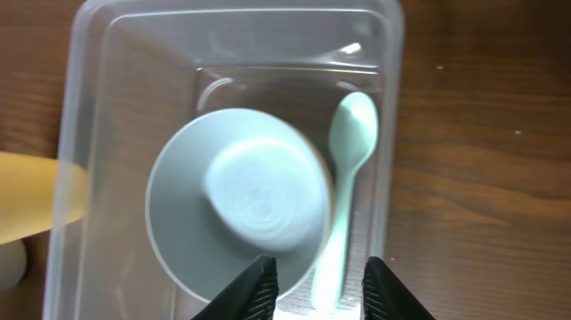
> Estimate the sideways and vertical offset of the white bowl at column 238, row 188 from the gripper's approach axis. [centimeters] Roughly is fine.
left by 6 / down by 4
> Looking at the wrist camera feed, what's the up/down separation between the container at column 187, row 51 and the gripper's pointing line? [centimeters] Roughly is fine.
up by 5
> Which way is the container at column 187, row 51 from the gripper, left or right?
left
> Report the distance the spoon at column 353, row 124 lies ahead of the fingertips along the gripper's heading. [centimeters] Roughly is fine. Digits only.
15
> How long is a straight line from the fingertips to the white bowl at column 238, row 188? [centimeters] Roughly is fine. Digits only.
16
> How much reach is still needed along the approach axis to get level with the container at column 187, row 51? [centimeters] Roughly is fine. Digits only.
18
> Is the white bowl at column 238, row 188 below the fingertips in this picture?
no
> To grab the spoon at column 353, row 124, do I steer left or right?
right
